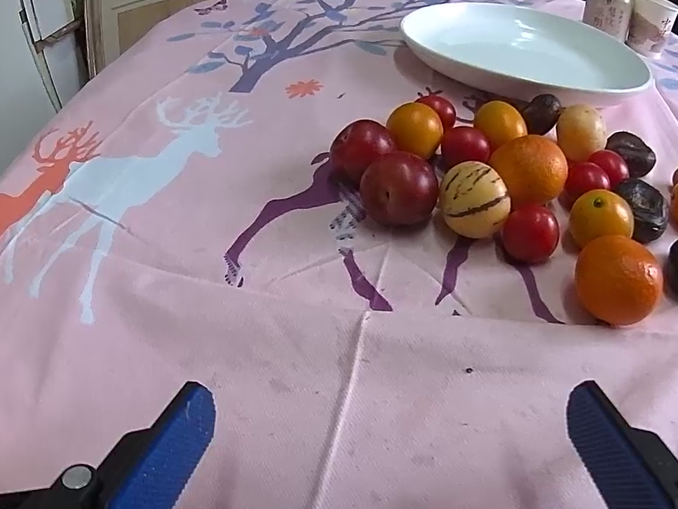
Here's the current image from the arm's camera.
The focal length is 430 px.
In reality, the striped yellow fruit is 35 mm wide.
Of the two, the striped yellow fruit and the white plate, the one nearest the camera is the striped yellow fruit.
